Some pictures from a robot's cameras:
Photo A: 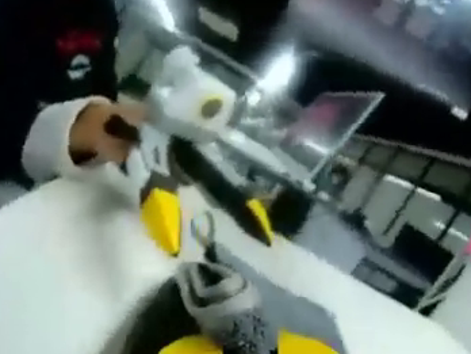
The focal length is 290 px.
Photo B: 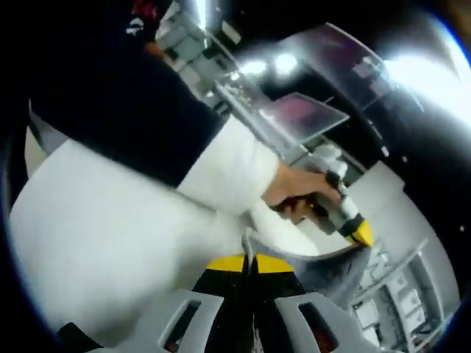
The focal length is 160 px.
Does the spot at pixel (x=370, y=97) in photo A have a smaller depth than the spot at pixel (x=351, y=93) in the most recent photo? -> nope
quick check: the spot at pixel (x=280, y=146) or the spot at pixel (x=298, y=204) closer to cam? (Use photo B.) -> the spot at pixel (x=298, y=204)
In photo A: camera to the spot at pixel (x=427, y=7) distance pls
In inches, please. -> 19.2 inches
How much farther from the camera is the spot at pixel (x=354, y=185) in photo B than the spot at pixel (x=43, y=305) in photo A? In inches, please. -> 85.5 inches
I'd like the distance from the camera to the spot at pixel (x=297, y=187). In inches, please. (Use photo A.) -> 21.2 inches
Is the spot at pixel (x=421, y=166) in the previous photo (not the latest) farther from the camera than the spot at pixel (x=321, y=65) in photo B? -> yep
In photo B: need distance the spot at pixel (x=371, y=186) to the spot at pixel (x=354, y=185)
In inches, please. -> 13.3 inches
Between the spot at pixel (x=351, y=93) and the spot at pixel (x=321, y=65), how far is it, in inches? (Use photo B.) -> 6.1 inches
